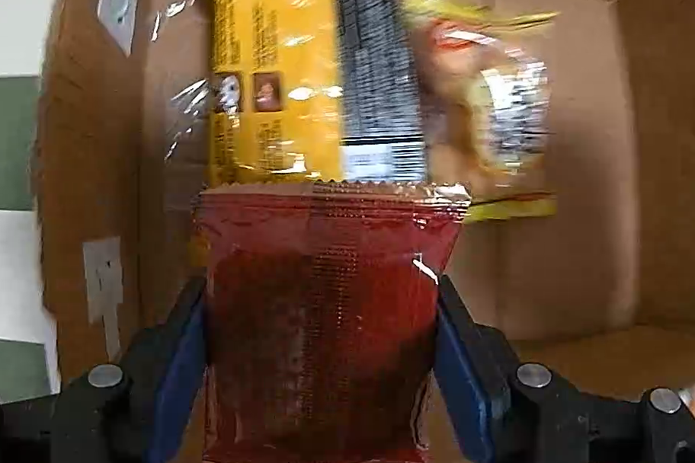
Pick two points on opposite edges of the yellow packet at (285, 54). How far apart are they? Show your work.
True size ~ 5.6 cm
Edge pixels: (211, 61), (337, 50)
Size in the image = sqrt((337 - 211)**2 + (61 - 50)**2) = 126 px
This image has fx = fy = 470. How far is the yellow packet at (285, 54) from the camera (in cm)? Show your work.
Distance from the camera = focal length * true size / size in the image = 470 * 5.6 / 126 = 20.9 cm
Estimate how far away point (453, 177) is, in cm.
23.0
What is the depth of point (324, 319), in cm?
9.7
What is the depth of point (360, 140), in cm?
20.9
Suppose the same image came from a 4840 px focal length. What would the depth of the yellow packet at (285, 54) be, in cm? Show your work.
Distance from the camera = focal length * true size / size in the image = 4840 * 5.6 / 126 = 215.1 cm
